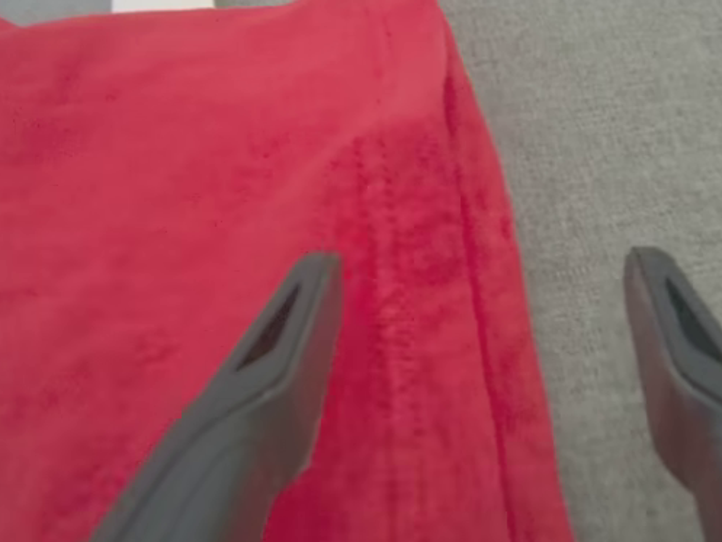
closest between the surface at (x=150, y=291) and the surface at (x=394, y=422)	surface at (x=394, y=422)
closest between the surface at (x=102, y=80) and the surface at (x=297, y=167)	surface at (x=297, y=167)
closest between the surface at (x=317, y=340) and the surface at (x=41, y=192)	surface at (x=317, y=340)
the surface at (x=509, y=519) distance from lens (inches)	4.1
